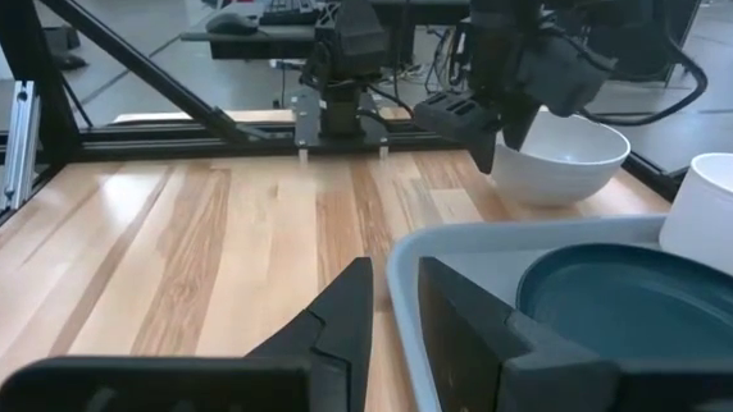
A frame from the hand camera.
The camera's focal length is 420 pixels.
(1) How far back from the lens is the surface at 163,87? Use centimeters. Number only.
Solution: 48.6
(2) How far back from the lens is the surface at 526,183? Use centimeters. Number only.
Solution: 41.8
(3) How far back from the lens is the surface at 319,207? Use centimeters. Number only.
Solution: 44.7
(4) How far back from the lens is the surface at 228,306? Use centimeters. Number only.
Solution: 32.6
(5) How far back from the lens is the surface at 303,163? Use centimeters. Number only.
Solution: 53.6
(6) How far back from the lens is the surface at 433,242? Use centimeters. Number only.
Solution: 37.8
